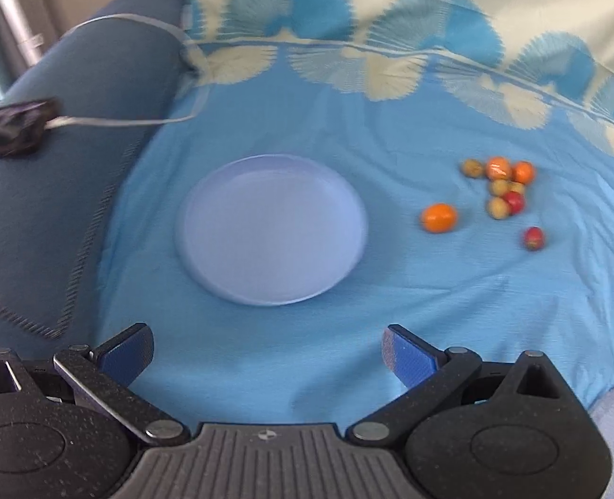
Query: Looking at this photo, what's the depth of the surface at (x=548, y=174) in centimetres? Format: JSON
Result: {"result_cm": 47}
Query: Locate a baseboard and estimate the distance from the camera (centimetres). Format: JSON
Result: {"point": null, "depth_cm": null}
Query: Is the gap between the camera and the sheet located at (x=327, y=352) smaller than 20 cm? Format: JSON
Result: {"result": false}
Query: Distance between the surface at (x=163, y=167) and the surface at (x=425, y=183) please
Measure in centimetres. Format: JSON
Result: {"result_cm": 36}
Query: the depth at the plate located at (x=271, y=229) in centimetres? Format: JSON
Result: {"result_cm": 40}
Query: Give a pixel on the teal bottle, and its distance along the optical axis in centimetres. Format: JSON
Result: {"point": null, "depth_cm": null}
